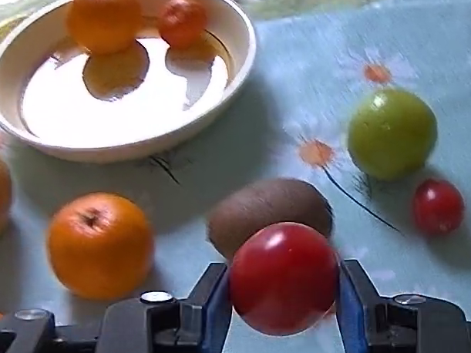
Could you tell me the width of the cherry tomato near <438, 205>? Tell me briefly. 30 mm
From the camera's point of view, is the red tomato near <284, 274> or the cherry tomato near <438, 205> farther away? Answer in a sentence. I think the cherry tomato.
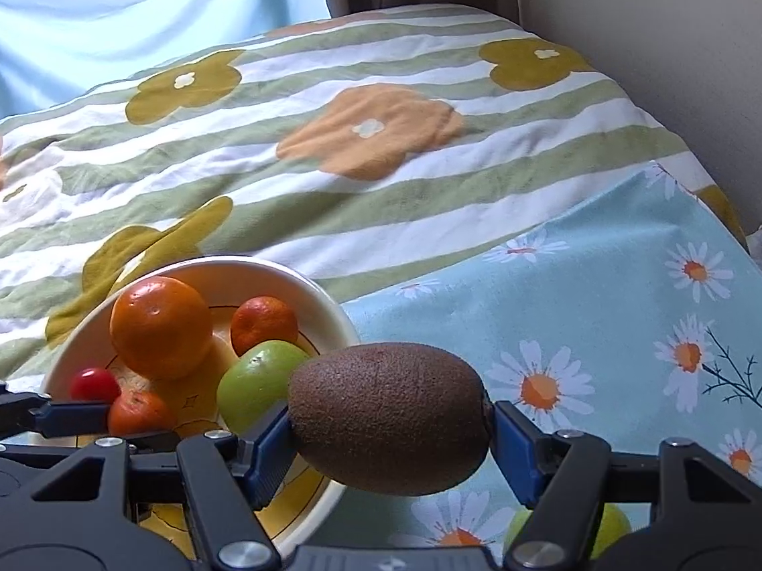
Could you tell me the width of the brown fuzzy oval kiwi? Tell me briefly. 51 mm
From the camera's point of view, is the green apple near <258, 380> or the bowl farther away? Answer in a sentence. I think the bowl.
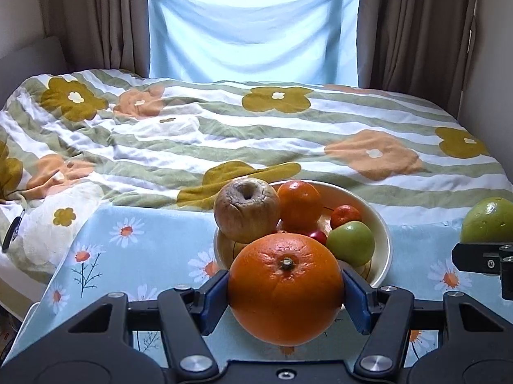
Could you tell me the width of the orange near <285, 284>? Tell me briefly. 50 mm
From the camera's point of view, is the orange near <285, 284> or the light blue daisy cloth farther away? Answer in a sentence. I think the light blue daisy cloth.
